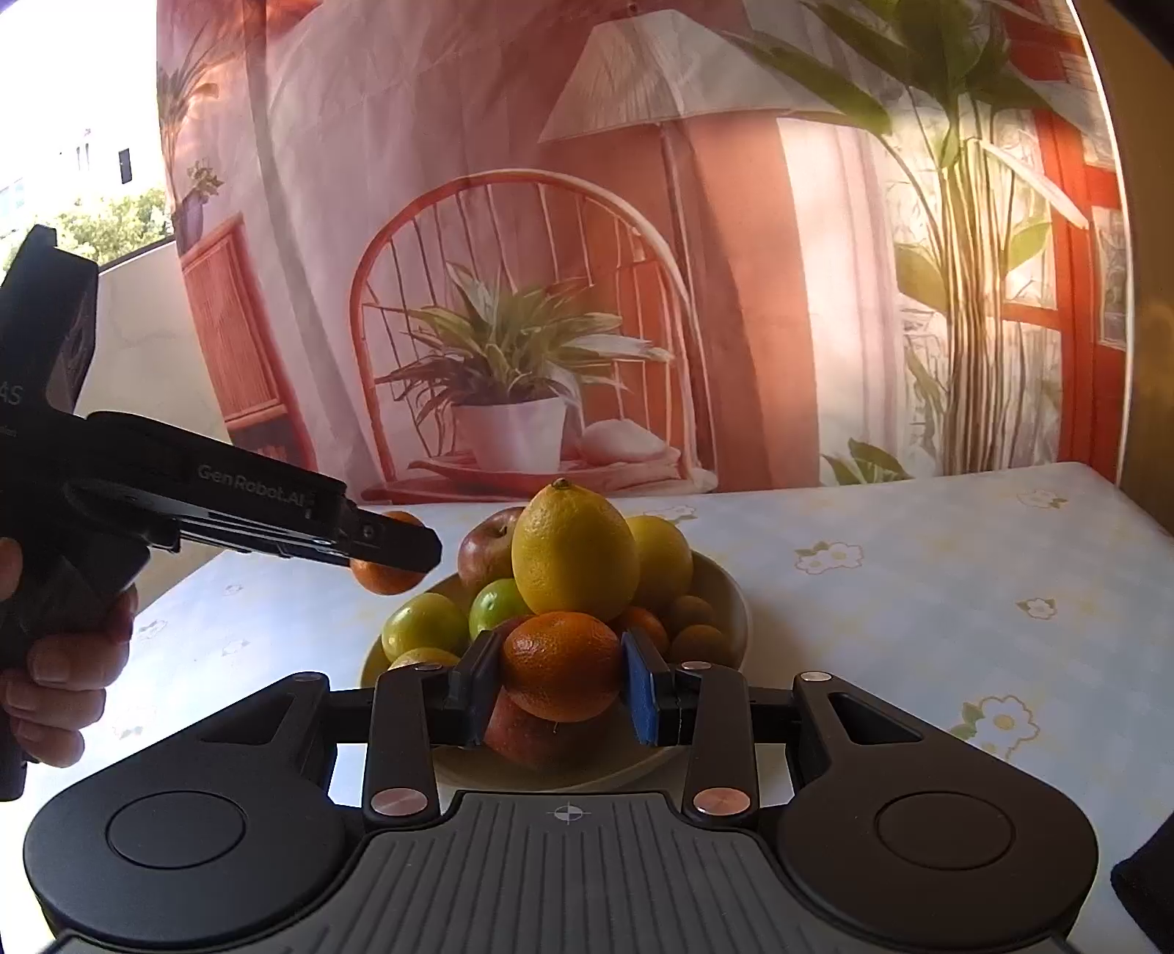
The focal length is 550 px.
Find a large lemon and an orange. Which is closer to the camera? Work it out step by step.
Large lemon: at (572, 555), depth ~ 21.6 cm
Orange: at (560, 660), depth ~ 12.2 cm
Depths: 12.2 < 21.6
Closer to the camera: orange
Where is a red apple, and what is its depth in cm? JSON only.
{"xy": [483, 558], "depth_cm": 29.2}
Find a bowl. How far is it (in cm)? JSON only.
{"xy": [454, 770], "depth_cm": 21.1}
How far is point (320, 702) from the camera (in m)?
0.080
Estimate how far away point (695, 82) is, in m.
0.368
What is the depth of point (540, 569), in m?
0.220
